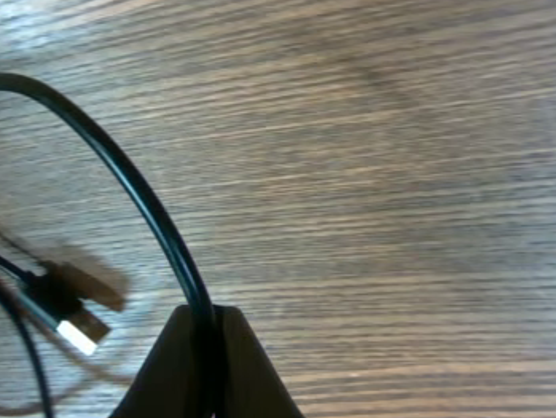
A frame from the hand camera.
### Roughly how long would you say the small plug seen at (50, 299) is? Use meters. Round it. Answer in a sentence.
End to end, the small plug seen at (50, 299) spans about 0.03 m.

